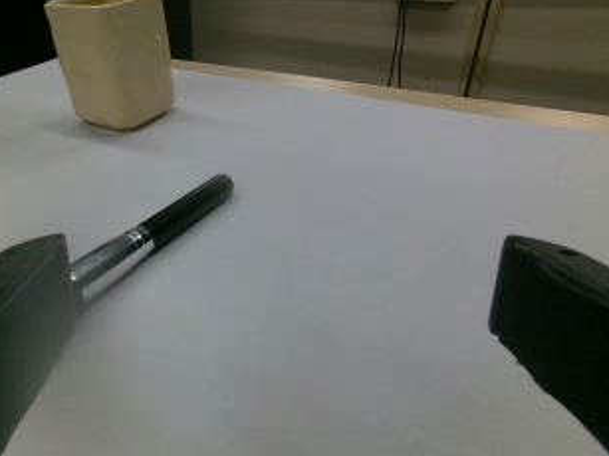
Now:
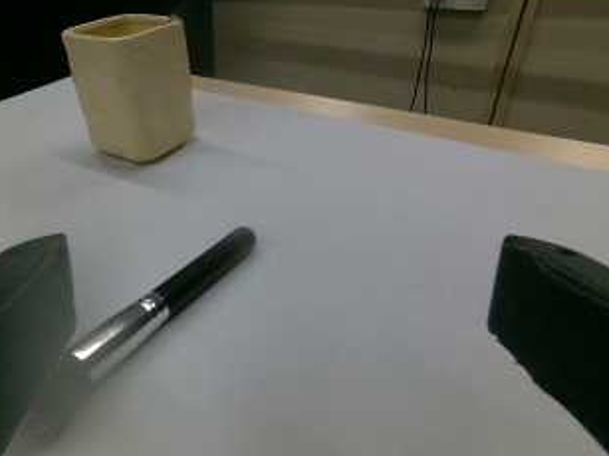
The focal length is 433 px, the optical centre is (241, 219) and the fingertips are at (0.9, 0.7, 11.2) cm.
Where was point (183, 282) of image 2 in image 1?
[166, 219]
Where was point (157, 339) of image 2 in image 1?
[143, 268]
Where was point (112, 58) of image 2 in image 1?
[93, 25]
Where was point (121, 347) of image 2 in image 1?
[111, 271]
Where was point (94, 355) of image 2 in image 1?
[85, 277]
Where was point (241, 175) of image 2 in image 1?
[219, 137]
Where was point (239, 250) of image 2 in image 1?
[218, 194]
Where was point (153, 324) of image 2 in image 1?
[139, 254]
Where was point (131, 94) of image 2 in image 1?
[113, 61]
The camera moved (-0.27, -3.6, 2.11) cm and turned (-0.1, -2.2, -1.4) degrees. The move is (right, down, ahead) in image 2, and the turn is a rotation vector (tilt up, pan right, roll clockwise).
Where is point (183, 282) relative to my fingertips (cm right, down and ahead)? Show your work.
Match in image 1: (166, 219)
Lens distortion: small
Corrected for the turn = (166, 219) rotated by (0.1, 2.2, 1.4) degrees = (183, 217)
Parallax in y = 217 - 282 = -65 px
Pixels from centre = 217 - 219 = -2 px
Depth = (focal length × move down - pixels from centre × move ahead) / parallax = (433 × (-3.6) - (-2) × 2.11) / (-65) = (-1558.8 - (-4.22)) / (-65) = -1554.58 / (-65) = 23.9 cm
Right of the camera = (x - centre x) × depth / focal length = (183 - 241) × 23.9 / 433 = -3.2 cm
Down from the camera = (y - centre y) × depth / focal length = (282 - 219) × 23.9 / 433 = 3.5 cm
From the fingertips = (right, down, depth) - fingertips = (-3.2, 3.5, 23.9) - (0.9, 0.7, 11.2) = (-4.1, 2.8, 12.7) cm
Between the fingers? no
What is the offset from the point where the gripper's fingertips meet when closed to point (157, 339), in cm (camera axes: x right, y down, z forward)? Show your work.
Match in image 1: (143, 268)
Lens distortion: small
Corrected for the turn = (143, 268) rotated by (0.1, 2.2, 1.4) degrees = (159, 265)
Parallax in y = 265 - 339 = -74 px
Pixels from centre = 265 - 219 = 46 px
Depth = (focal length × move down - pixels from centre × move ahead) / parallax = (433 × (-3.6) - 46 × 2.11) / (-74) = (-1558.8 - 97.06) / (-74) = -1655.86 / (-74) = 22.4 cm
Right of the camera = (x - centre x) × depth / focal length = (157 - 241) × 22.4 / 433 = -4.3 cm
Down from the camera = (y - centre y) × depth / focal length = (339 - 219) × 22.4 / 433 = 6.2 cm
From the fingertips = (right, down, depth) - fingertips = (-4.3, 6.2, 22.4) - (0.9, 0.7, 11.2) = (-5.2, 5.5, 11.2) cm
Between the fingers? no
